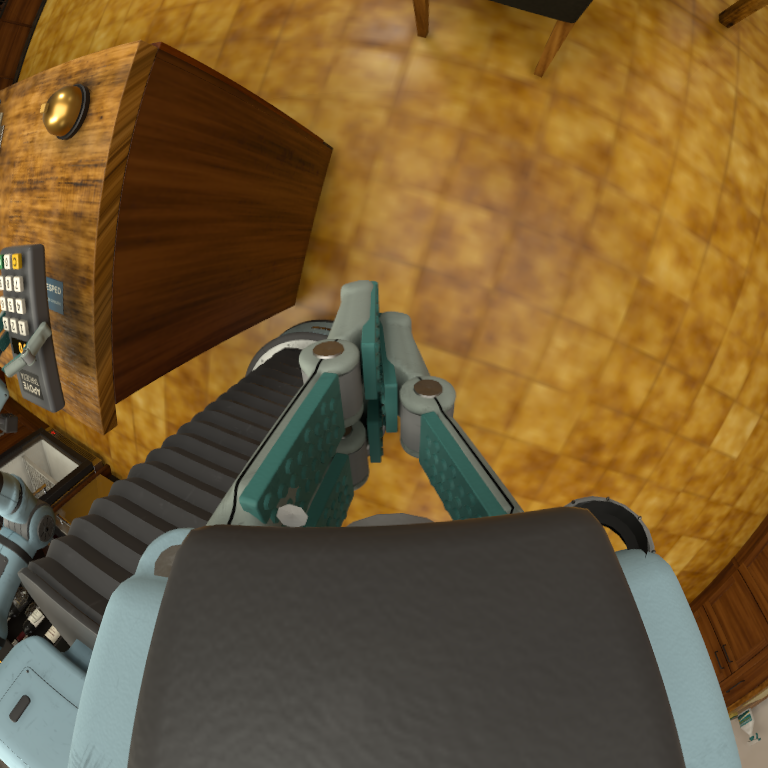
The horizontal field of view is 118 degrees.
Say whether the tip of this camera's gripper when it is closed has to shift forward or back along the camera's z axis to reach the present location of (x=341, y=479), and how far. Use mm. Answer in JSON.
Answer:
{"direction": "back", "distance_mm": 38}

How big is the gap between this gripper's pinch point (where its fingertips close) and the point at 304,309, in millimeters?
1245

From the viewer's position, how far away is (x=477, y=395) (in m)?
1.332

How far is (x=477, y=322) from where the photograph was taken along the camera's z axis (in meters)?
1.233

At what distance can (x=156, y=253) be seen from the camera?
0.520m

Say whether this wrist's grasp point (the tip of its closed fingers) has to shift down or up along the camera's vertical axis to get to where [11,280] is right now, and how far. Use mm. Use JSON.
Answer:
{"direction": "up", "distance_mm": 126}

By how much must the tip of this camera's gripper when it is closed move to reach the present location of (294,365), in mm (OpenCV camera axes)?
(-248, -41, 888)

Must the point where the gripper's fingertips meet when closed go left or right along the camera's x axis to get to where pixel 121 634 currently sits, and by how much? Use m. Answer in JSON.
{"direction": "left", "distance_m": 0.031}

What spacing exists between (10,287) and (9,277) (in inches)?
0.54

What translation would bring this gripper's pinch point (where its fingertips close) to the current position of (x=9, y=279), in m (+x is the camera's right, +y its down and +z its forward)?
(-0.493, -0.127, 0.168)

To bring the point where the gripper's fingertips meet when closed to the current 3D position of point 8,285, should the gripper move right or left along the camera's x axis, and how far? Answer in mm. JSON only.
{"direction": "left", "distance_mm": 499}

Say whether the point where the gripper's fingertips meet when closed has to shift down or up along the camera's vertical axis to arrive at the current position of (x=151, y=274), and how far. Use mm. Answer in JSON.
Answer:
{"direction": "up", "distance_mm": 174}

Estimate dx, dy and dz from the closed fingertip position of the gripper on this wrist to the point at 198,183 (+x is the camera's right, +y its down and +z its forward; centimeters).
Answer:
(-33.3, -35.1, 41.6)

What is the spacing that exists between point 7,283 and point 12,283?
0.012m

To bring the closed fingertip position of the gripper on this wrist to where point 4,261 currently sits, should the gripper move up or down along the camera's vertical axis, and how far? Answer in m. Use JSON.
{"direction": "up", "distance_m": 0.152}

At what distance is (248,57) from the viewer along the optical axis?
961 millimetres

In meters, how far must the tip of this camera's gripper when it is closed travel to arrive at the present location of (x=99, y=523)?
0.510

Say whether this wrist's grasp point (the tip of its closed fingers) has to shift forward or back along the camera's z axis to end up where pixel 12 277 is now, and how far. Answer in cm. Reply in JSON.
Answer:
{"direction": "forward", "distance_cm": 17.0}

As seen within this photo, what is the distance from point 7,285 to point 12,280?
0.58 inches

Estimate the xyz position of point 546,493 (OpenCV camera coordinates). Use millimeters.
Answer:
(693, 467, 1444)
